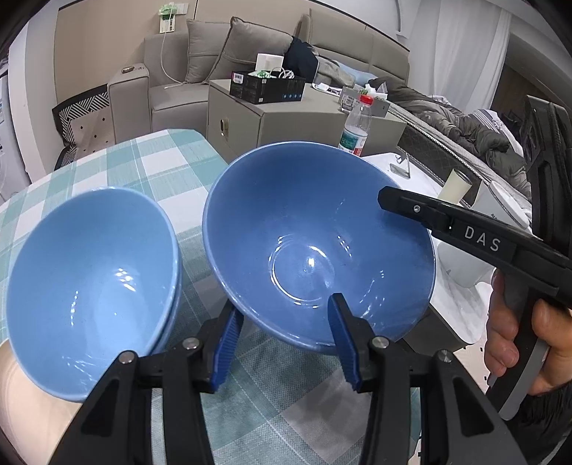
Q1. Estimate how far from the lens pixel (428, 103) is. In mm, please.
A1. about 1163 mm

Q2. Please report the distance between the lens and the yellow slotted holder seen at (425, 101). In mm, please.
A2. I can't answer that: there isn't a yellow slotted holder in the photo.

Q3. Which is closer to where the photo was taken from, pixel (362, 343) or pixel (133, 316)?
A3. pixel (362, 343)

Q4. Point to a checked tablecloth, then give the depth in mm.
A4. (159, 165), 341 mm

